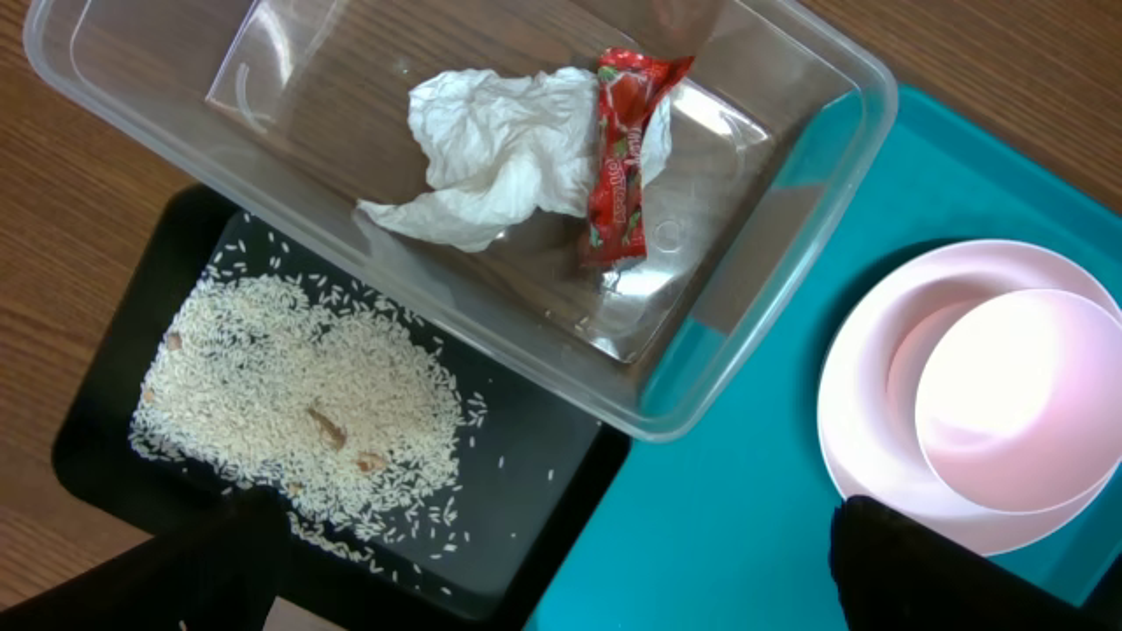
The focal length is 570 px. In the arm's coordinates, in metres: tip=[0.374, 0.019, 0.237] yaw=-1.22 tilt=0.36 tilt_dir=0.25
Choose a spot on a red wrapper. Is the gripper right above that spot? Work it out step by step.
Red wrapper: pixel (640, 77)
Going straight down, the gripper lands at: (547, 357)
Gap right in the image ≈ 0.049 m
Gap up in the image ≈ 0.140 m
Image right, in the arm's axes = (cos(yaw), sin(yaw)) = (cos(-1.22), sin(-1.22)) = (0.344, -0.939)
Image up, in the arm's axes = (-sin(yaw), cos(yaw)) = (0.939, 0.344)
Move = gap right × image right + gap up × image up = 0.049 × (0.344, -0.939) + 0.140 × (0.939, 0.344) = (0.148, 0.002) m
New position = tip + move = (0.374, 0.019) + (0.148, 0.002) = (0.522, 0.021) m
Distance to move = √(0.148² + 0.002²) = 0.148 m
Lined up (within 0.02 m)? 0.148 ≥ 0.02, so no
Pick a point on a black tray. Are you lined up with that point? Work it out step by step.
Black tray: pixel (539, 432)
Going straight down, the gripper lands at: (547, 357)
Gap right in the image ≈ -0.004 m
Gap up in the image ≈ -0.059 m
Image right, in the arm's axes = (cos(yaw), sin(yaw)) = (cos(-1.22), sin(-1.22)) = (0.344, -0.939)
Image up, in the arm's axes = (-sin(yaw), cos(yaw)) = (0.939, 0.344)
Move = gap right × image right + gap up × image up = -0.004 × (0.344, -0.939) + (-0.059) × (0.939, 0.344) = (-0.057, -0.017) m
New position = tip + move = (0.374, 0.019) + (-0.057, -0.017) = (0.317, 0.002) m
Distance to move = √((-0.057)² + (-0.017)²) = 0.059 m
Lined up (within 0.02 m)? 0.059 ≥ 0.02, so no
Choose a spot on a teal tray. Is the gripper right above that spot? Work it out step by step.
Teal tray: pixel (698, 553)
Going straight down, the gripper lands at: (547, 357)
Gap right in the image ≈ 0.097 m
Gap up in the image ≈ -0.138 m
Image right, in the arm's axes = (cos(yaw), sin(yaw)) = (cos(-1.22), sin(-1.22)) = (0.344, -0.939)
Image up, in the arm's axes = (-sin(yaw), cos(yaw)) = (0.939, 0.344)
Move = gap right × image right + gap up × image up = 0.097 × (0.344, -0.939) + (-0.138) × (0.939, 0.344) = (-0.096, -0.139) m
New position = tip + move = (0.374, 0.019) + (-0.096, -0.139) = (0.278, -0.120) m
Distance to move = √((-0.096)² + (-0.139)²) = 0.169 m
Lined up (within 0.02 m)? 0.169 ≥ 0.02, so no
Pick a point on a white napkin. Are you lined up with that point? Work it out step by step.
White napkin: pixel (504, 130)
Going straight down, the gripper lands at: (547, 357)
Gap right in the image ≈ -0.022 m
Gap up in the image ≈ 0.106 m
Image right, in the arm's axes = (cos(yaw), sin(yaw)) = (cos(-1.22), sin(-1.22)) = (0.344, -0.939)
Image up, in the arm's axes = (-sin(yaw), cos(yaw)) = (0.939, 0.344)
Move = gap right × image right + gap up × image up = -0.022 × (0.344, -0.939) + 0.106 × (0.939, 0.344) = (0.092, 0.057) m
New position = tip + move = (0.374, 0.019) + (0.092, 0.057) = (0.466, 0.076) m
Distance to move = √(0.092² + 0.057²) = 0.108 m
Lined up (within 0.02 m)? 0.108 ≥ 0.02, so no
